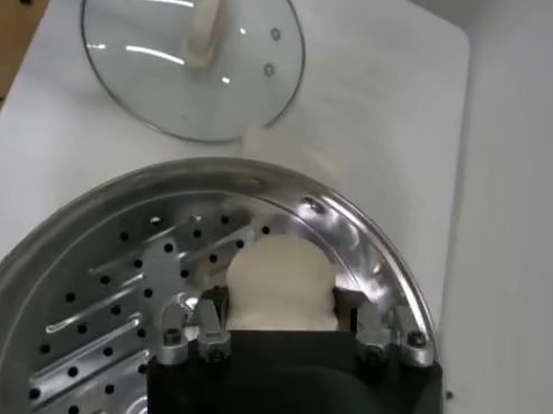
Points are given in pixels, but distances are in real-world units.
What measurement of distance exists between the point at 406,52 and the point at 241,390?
1.921 ft

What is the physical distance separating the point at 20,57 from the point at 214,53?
98.2cm

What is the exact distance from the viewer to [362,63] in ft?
1.80

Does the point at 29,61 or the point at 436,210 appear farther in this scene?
the point at 436,210

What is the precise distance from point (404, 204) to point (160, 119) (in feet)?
1.15

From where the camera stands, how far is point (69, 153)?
0.40m

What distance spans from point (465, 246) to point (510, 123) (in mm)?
182

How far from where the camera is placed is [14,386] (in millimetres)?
227

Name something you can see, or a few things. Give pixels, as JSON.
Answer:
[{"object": "bun", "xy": [281, 281]}]

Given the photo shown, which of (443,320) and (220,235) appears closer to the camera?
(220,235)

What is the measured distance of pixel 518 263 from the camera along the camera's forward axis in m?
0.45

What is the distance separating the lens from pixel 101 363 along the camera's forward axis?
9.92 inches

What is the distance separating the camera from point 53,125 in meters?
0.40

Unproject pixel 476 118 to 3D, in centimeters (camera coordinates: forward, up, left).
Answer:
(58.4, 13.8, -31.2)

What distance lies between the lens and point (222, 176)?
258 mm

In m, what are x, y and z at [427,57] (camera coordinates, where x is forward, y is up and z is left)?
(0.592, 0.237, -0.239)

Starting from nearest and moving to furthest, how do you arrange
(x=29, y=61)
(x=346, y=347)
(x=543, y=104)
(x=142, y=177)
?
(x=346, y=347) < (x=142, y=177) < (x=29, y=61) < (x=543, y=104)

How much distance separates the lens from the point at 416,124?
562 mm
